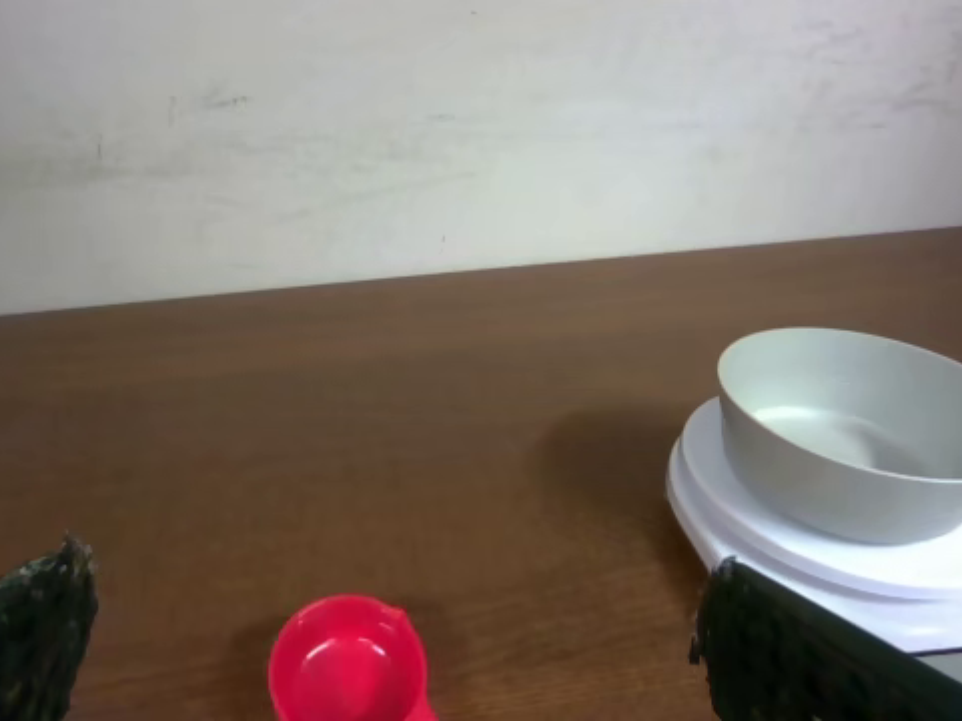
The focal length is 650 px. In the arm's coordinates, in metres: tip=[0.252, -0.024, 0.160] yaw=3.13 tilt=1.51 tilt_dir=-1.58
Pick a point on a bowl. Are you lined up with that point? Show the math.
Bowl: at (880, 439)
Going straight down, the gripper lands: below the image
Offset right in the image ≈ 0.230 m
Offset up in the image ≈ 0.195 m
Image right, in the arm's axes = (cos(yaw), sin(yaw)) = (cos(3.13), sin(3.13)) = (-1.000, 0.012)
Image up, in the arm's axes = (-sin(yaw), cos(yaw)) = (-0.012, -1.000)
Move = offset right · image right + offset up · image up = 0.230 · (-1.000, 0.012) + 0.195 · (-0.012, -1.000) = (-0.232, -0.192) m
Goal = tip + move = (0.252, -0.024) + (-0.232, -0.192) = (0.020, -0.216) m
Length of the move = √((-0.232)² + (-0.192)²) = 0.301 m
Lined up (within 0.02 m)? 0.301 ≥ 0.02, so no
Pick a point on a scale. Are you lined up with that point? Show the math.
Scale: at (948, 593)
Going straight down, the gripper lands: below the image
Offset right in the image ≈ 0.211 m
Offset up in the image ≈ 0.113 m
Image right, in the arm's axes = (cos(yaw), sin(yaw)) = (cos(3.13), sin(3.13)) = (-1.000, 0.012)
Image up, in the arm's axes = (-sin(yaw), cos(yaw)) = (-0.012, -1.000)
Move = offset right · image right + offset up · image up = 0.211 · (-1.000, 0.012) + 0.113 · (-0.012, -1.000) = (-0.212, -0.110) m
Goal = tip + move = (0.252, -0.024) + (-0.212, -0.110) = (0.040, -0.134) m
Length of the move = √((-0.212)² + (-0.110)²) = 0.239 m
Lined up (within 0.02 m)? 0.239 ≥ 0.02, so no
